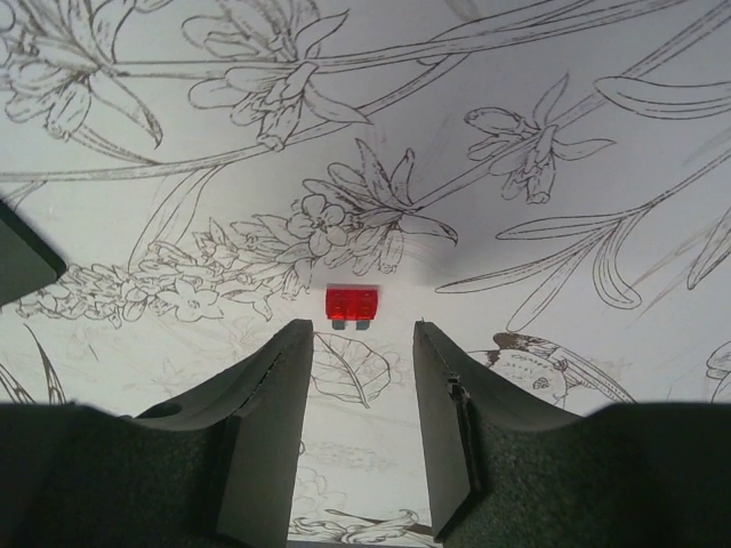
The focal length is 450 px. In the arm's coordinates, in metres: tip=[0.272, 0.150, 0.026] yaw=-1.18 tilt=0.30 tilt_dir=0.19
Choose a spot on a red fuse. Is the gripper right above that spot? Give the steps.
Red fuse: at (346, 303)
Where the gripper would land: (350, 301)
Error right in the image ~ -0.001 m
Error up in the image ~ -0.001 m
Image right, in the arm's axes = (cos(yaw), sin(yaw)) = (cos(-1.18), sin(-1.18)) = (0.381, -0.925)
Image up, in the arm's axes = (-sin(yaw), cos(yaw)) = (0.925, 0.381)
Move = error right * image right + error up * image up = -0.001 * (0.381, -0.925) + (-0.001) * (0.925, 0.381) = (-0.001, 0.001) m
New position = tip + move = (0.272, 0.150) + (-0.001, 0.001) = (0.271, 0.151) m
Length of the move = sqrt((-0.001)**2 + 0.001**2) = 0.001 m
Lined up (within 0.02 m)? 0.001 < 0.02, so yes
